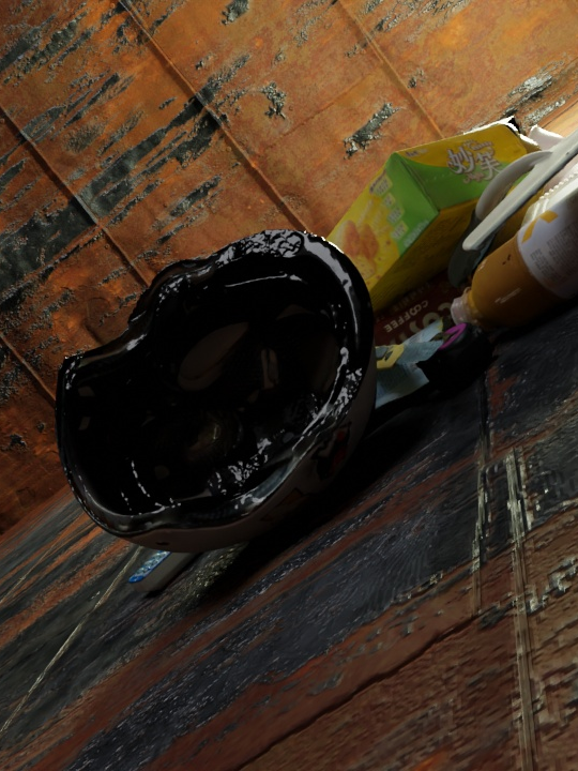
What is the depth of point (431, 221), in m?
0.89
